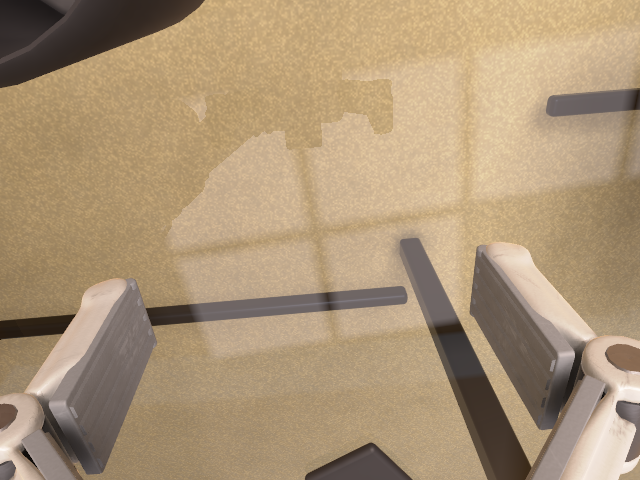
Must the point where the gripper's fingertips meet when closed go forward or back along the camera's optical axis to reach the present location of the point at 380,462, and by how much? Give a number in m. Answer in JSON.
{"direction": "forward", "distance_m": 0.179}

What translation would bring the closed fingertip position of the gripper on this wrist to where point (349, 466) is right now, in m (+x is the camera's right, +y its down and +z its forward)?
(0.023, 0.141, 0.180)

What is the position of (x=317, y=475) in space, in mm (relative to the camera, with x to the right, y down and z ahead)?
(-2, 166, 321)

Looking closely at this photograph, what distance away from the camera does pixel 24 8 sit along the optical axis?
0.156m

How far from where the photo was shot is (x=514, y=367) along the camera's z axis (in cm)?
11.3

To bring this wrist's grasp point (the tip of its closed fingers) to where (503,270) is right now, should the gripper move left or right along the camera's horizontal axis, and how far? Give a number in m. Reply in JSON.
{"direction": "right", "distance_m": 0.050}

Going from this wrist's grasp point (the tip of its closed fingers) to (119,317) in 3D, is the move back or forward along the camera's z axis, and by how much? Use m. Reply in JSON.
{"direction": "back", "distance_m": 0.019}

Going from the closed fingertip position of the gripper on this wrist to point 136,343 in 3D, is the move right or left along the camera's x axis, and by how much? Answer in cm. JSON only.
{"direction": "left", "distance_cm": 4.7}

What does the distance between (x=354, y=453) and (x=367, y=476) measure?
24 mm

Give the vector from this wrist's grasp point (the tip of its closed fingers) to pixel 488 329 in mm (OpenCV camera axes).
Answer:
(50, 9, -9)

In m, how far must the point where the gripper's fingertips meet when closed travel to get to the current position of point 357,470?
0.235

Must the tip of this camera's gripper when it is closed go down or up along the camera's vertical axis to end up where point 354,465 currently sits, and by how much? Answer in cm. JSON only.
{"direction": "down", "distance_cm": 14.0}

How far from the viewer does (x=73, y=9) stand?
7.6 cm

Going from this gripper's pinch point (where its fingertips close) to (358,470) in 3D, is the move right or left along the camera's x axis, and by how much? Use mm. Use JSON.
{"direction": "right", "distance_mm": 30}

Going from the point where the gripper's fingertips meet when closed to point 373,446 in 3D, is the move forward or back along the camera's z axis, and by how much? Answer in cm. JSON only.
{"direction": "forward", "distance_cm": 17.5}

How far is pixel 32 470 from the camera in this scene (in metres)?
0.078

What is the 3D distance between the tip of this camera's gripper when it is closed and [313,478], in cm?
24.0

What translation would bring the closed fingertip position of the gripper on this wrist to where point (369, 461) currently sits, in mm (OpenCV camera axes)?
(37, 137, 178)

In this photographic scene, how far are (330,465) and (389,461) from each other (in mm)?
41

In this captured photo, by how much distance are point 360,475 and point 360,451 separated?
0.023m
